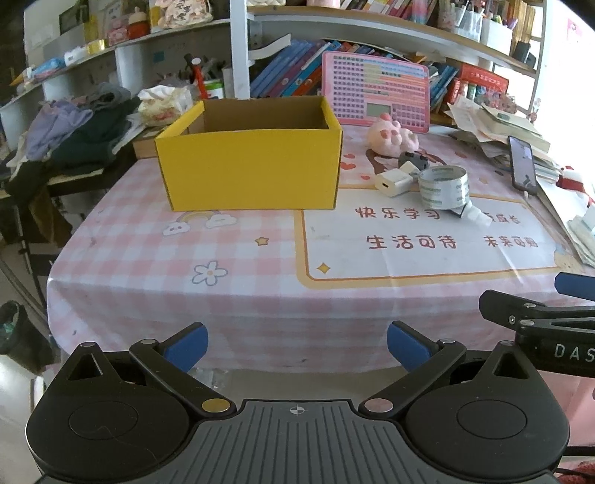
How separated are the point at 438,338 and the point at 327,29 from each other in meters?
0.96

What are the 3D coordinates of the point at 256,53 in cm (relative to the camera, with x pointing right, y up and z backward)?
(-11.4, 55.0, -60.0)

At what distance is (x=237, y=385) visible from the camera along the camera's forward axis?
29.31 inches

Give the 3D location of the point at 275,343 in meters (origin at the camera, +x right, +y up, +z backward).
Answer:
(-0.029, -0.106, -0.332)

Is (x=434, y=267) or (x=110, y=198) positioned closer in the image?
(x=434, y=267)

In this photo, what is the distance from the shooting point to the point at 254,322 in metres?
0.30

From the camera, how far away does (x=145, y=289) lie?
282 millimetres

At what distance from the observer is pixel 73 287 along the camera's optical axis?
0.29m

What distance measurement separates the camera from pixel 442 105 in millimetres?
721

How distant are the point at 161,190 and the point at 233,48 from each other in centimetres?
44.2

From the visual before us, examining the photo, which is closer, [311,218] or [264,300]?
[264,300]

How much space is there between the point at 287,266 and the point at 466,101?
33.23 inches

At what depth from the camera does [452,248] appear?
1.123 feet

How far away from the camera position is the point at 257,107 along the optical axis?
46.6 centimetres

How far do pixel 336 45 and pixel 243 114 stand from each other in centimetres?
41.8

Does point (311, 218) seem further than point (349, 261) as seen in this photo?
Yes

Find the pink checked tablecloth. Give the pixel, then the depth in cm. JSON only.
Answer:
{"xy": [231, 298], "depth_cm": 28.4}

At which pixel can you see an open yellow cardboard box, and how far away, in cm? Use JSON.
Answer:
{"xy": [249, 172], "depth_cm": 34.4}

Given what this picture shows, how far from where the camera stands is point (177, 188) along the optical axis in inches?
13.98
